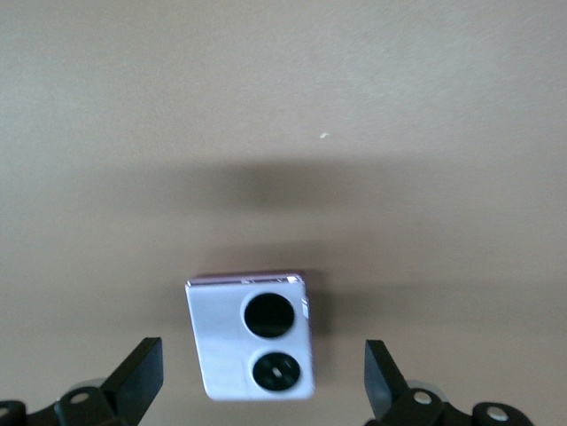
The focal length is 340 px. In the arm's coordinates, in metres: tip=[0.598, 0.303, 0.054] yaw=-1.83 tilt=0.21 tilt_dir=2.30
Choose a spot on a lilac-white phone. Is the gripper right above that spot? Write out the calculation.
Lilac-white phone: at (252, 335)
Spot straight below the gripper: (277, 302)
Error right in the image ~ -0.017 m
Error up in the image ~ -0.023 m
Image right, in the arm's axes = (cos(yaw), sin(yaw)) = (cos(-1.83), sin(-1.83)) = (-0.256, -0.967)
Image up, in the arm's axes = (-sin(yaw), cos(yaw)) = (0.967, -0.256)
Move = error right * image right + error up * image up = -0.017 * (-0.256, -0.967) + (-0.023) * (0.967, -0.256) = (-0.018, 0.022) m
Goal = tip + move = (0.598, 0.303) + (-0.018, 0.022) = (0.580, 0.325) m
Distance to move = sqrt((-0.018)**2 + 0.022**2) = 0.028 m
Lined up (within 0.02 m)? 0.028 >= 0.02, so no
